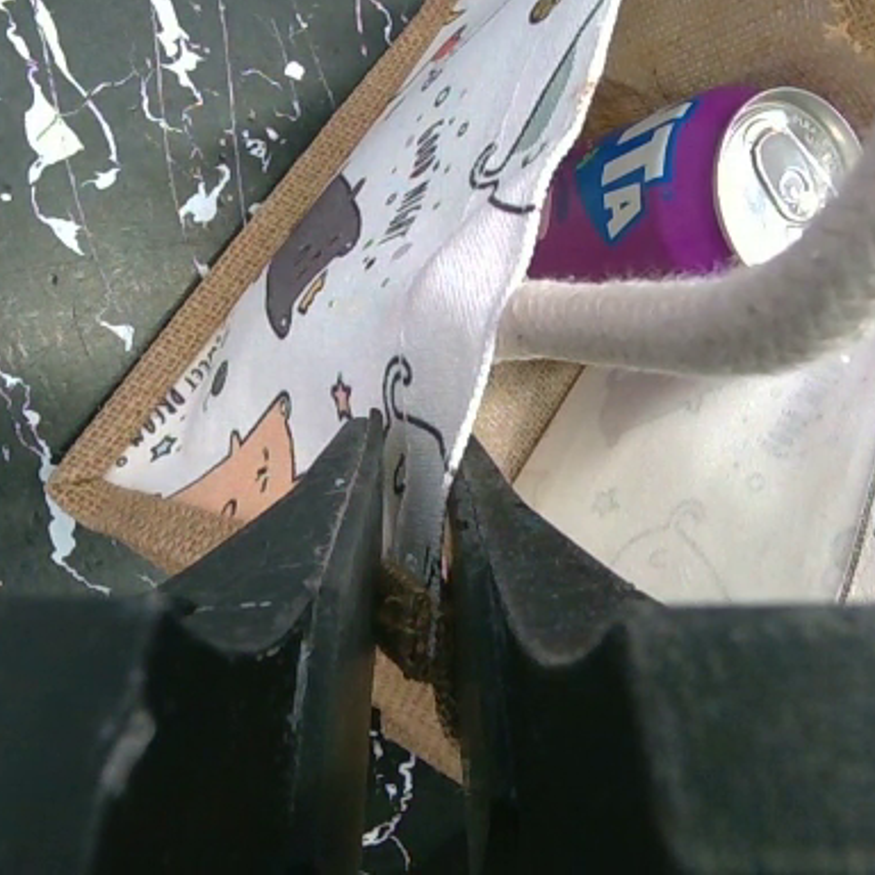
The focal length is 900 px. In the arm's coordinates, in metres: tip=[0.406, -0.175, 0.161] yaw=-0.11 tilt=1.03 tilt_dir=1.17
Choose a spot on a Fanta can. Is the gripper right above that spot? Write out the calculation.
Fanta can: pixel (714, 192)
Where the gripper would land: (220, 433)
Error right in the image ≈ 0.091 m
Error up in the image ≈ 0.060 m
Image right, in the arm's axes = (cos(yaw), sin(yaw)) = (cos(-0.11), sin(-0.11)) = (0.994, -0.110)
Image up, in the arm's axes = (-sin(yaw), cos(yaw)) = (0.110, 0.994)
Move = error right × image right + error up × image up = 0.091 × (0.994, -0.110) + 0.060 × (0.110, 0.994) = (0.097, 0.050) m
Target = tip + move = (0.406, -0.175) + (0.097, 0.050) = (0.503, -0.125) m
Length of the move = √(0.097² + 0.050²) = 0.109 m
Lined up (within 0.02 m)? 0.109 ≥ 0.02, so no
